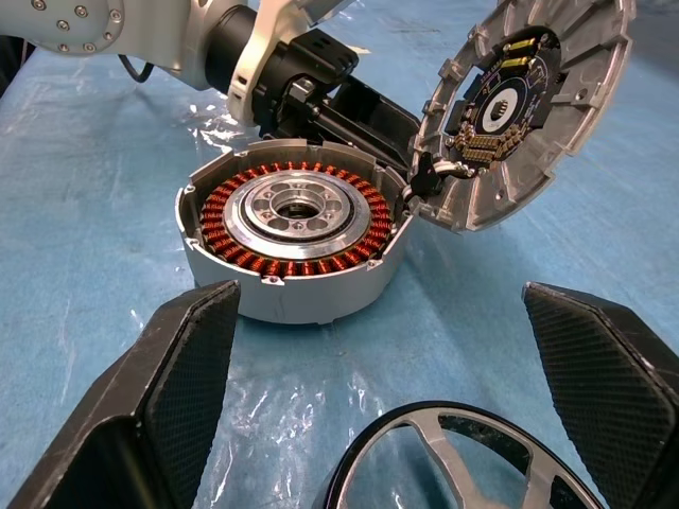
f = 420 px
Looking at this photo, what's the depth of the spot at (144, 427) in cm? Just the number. 5.8
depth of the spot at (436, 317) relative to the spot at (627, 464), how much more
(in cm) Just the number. 10.1
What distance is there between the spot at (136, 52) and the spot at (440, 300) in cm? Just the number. 20.3
